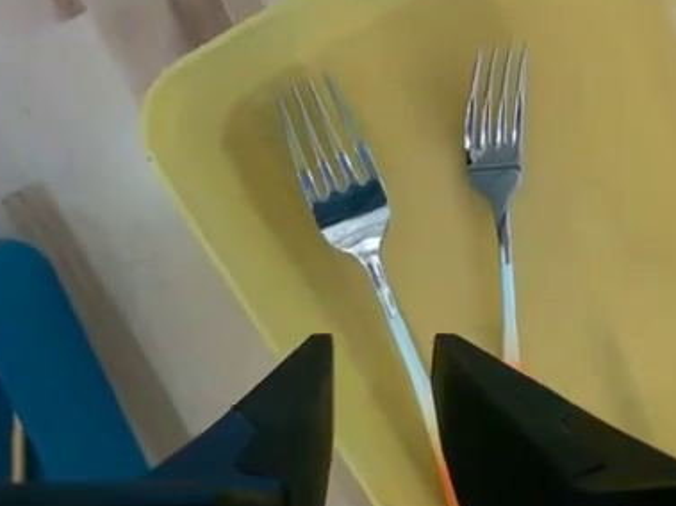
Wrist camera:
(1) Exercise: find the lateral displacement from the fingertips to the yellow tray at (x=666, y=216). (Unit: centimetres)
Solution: 11.7cm right.
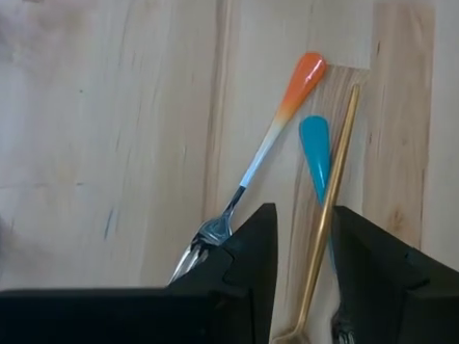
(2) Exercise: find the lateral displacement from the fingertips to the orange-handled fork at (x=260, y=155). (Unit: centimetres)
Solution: 2.0cm left.
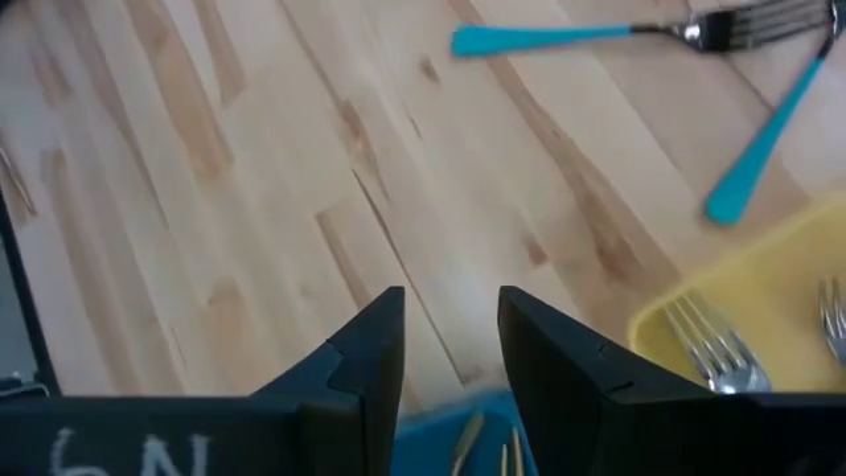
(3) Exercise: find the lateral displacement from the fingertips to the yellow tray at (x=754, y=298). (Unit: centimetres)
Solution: 16.8cm right.
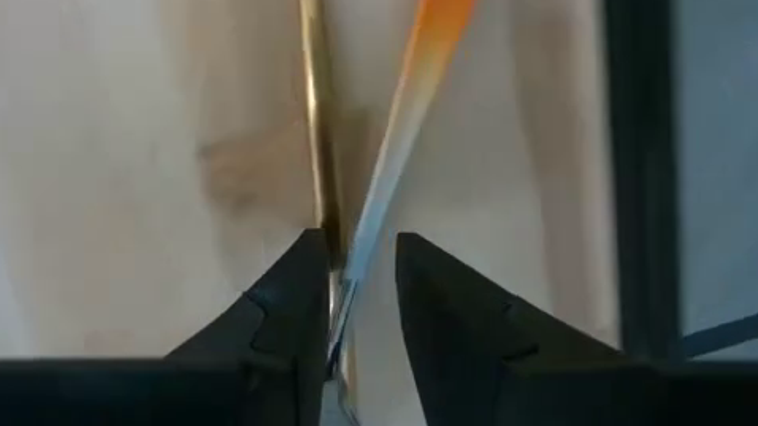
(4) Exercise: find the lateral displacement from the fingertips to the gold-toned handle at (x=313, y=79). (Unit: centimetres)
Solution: 1.1cm left.
